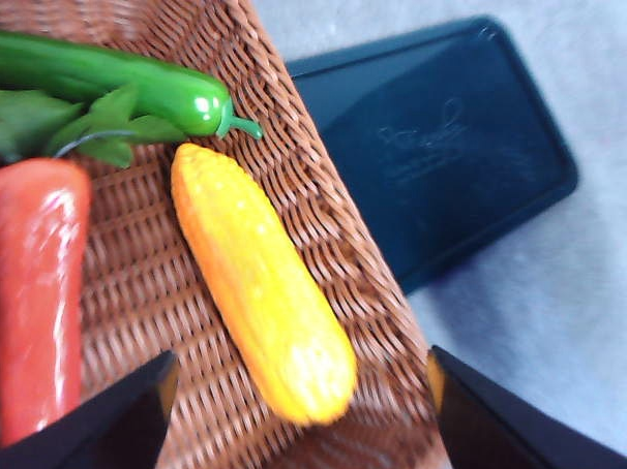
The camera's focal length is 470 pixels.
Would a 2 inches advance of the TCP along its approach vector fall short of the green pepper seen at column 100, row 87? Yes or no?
yes

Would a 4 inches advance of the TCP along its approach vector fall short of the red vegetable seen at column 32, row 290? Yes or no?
no

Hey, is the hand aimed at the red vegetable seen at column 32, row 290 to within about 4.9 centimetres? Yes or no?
no

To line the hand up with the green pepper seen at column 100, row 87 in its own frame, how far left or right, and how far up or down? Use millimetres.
89 millimetres to the left; 65 millimetres up

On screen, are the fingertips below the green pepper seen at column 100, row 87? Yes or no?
yes

